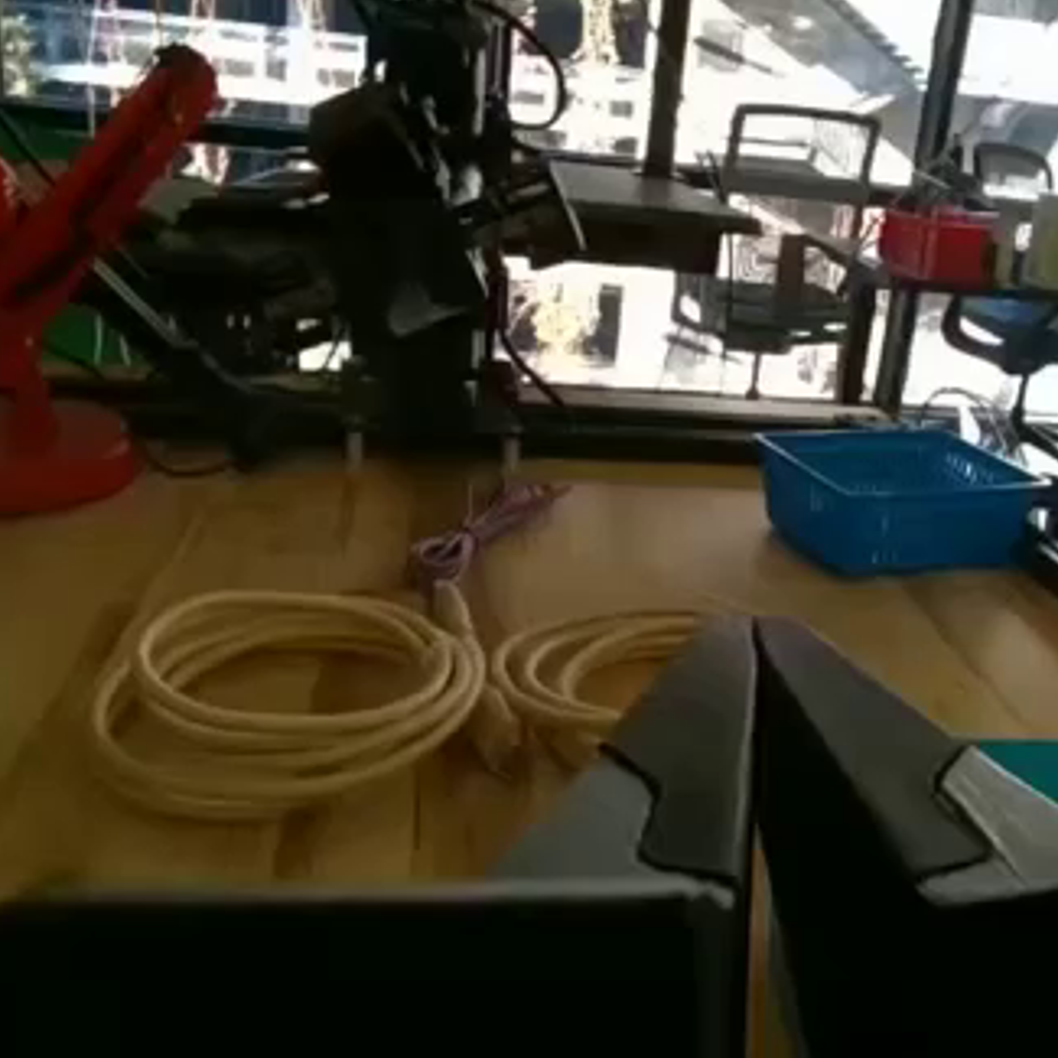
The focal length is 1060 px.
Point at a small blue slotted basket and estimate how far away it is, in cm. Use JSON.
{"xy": [890, 502], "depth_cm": 60.5}
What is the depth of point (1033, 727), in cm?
48.3
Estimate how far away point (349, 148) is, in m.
0.56
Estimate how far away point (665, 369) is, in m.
3.48
